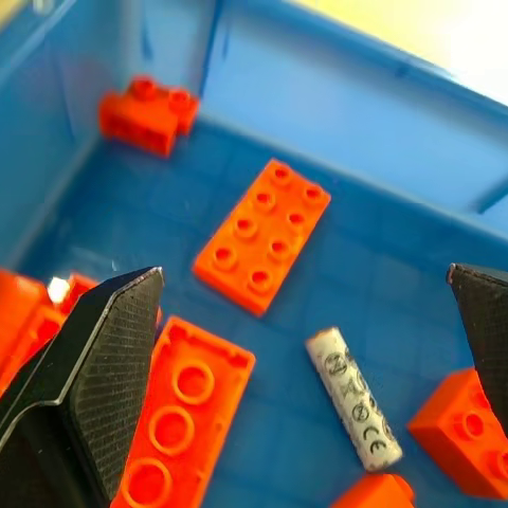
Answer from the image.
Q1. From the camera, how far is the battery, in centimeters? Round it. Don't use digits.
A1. fourteen centimetres

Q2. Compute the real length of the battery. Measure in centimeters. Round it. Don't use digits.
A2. five centimetres

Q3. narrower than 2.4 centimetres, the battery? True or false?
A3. true

